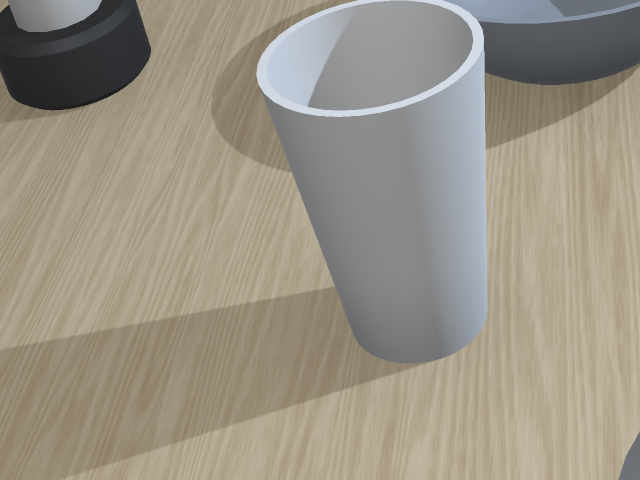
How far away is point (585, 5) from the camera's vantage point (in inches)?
21.35

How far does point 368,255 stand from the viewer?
36.2cm

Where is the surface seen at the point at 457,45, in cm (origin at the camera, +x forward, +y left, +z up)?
(36.3, -4.1, 5.8)

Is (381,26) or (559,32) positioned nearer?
(381,26)

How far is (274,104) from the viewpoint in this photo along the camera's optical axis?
33.9cm

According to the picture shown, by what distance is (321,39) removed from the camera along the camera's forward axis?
1.230 feet

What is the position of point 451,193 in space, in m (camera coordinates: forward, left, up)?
(0.351, -0.038, 0.013)

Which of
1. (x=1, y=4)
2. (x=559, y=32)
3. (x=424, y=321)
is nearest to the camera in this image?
(x=424, y=321)

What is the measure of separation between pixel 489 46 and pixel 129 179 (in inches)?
6.22

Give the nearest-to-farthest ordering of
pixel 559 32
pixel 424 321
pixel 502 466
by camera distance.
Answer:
pixel 502 466 < pixel 424 321 < pixel 559 32

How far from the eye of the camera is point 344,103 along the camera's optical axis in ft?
1.273

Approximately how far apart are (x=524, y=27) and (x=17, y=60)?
234 millimetres

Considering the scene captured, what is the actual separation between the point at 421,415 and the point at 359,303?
0.039 metres

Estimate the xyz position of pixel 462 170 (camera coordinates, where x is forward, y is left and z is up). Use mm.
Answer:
(350, -41, 20)

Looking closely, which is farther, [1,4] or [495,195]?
[1,4]

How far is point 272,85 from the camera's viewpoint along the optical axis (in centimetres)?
35.6

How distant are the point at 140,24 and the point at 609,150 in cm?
23.3

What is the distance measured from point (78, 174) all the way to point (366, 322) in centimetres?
18.5

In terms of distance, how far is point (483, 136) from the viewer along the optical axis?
0.357 m

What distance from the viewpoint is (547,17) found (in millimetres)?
540

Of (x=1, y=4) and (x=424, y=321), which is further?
(x=1, y=4)

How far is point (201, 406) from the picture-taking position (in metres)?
0.397
